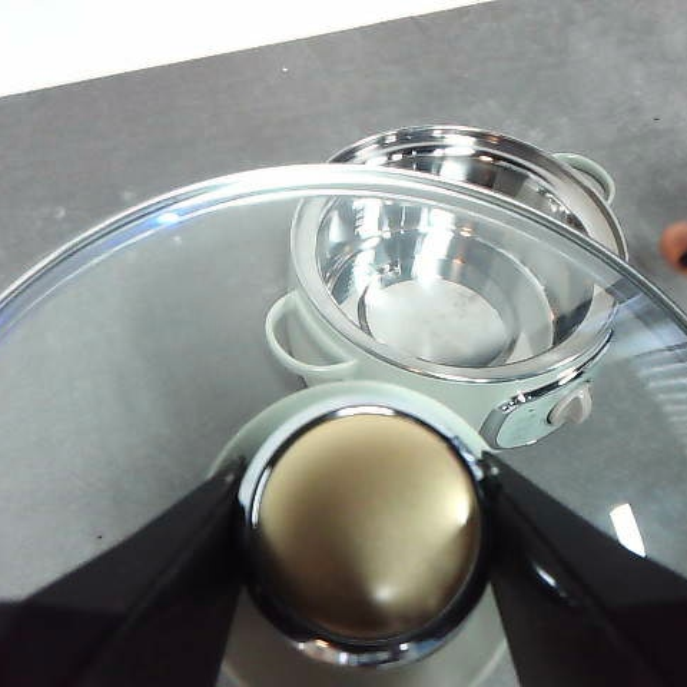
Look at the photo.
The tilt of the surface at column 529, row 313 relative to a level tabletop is 63 degrees.
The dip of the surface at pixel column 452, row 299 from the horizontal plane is 5 degrees.
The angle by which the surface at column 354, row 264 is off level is 66 degrees.
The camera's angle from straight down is 33 degrees.
